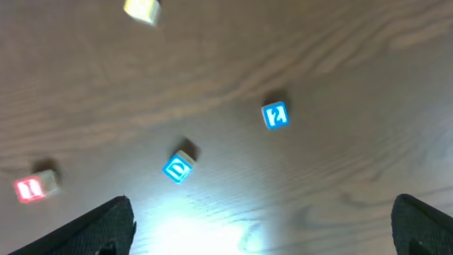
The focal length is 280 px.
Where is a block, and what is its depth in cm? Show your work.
Position in the image: (275, 112)
Edge pixels: (272, 103), (279, 128)
Span in pixels = sqrt((279 - 272)^2 + (128 - 103)^2) = 26 px
Actual span: about 3.4 cm
Depth = focal length * actual span / span in pixels = 280 * 3.4 / 26 = 36.6 cm
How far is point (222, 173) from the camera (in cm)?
40.2
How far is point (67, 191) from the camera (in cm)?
39.1
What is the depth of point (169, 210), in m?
0.402
